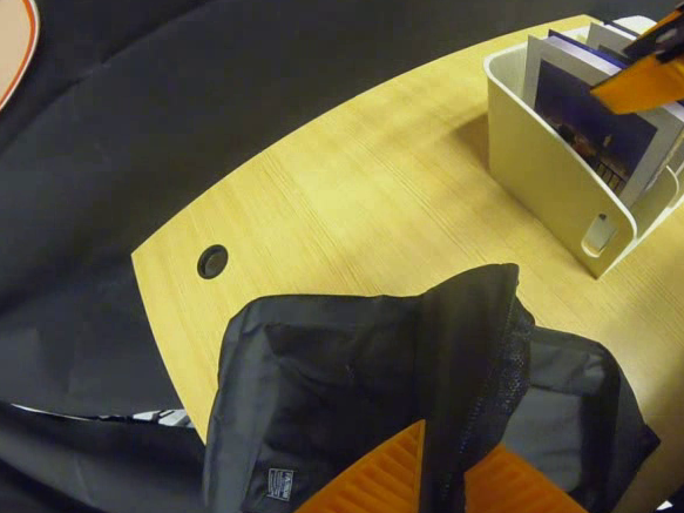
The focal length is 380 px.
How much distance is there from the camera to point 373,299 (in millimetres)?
397

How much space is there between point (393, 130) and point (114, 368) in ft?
2.522

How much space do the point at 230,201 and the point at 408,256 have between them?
315 mm

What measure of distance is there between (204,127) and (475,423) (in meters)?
0.526

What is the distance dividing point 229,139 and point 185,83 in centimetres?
14.4

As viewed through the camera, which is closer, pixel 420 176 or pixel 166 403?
pixel 420 176

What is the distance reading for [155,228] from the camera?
61.2cm

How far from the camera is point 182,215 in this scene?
0.614 m

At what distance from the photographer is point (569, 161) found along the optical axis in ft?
0.936

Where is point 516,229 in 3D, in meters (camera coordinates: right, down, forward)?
(0.210, -0.040, 0.418)

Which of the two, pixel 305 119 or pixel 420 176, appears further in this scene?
pixel 305 119

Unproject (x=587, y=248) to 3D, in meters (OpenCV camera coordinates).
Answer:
(0.275, -0.015, 0.359)

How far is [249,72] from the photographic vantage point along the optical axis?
0.438m

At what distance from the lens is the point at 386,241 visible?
0.465 metres

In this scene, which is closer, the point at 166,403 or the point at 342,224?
the point at 342,224

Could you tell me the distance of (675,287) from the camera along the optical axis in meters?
0.317

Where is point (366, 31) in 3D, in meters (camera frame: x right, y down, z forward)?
(0.013, -0.370, 0.454)

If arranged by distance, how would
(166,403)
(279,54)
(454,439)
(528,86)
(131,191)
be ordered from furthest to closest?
(166,403) → (131,191) → (279,54) → (528,86) → (454,439)

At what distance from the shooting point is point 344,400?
33.0cm

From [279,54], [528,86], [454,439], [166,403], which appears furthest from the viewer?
[166,403]

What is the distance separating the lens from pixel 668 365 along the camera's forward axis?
0.285 m

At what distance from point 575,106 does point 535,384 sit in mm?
301

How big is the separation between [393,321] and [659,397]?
32.3 cm
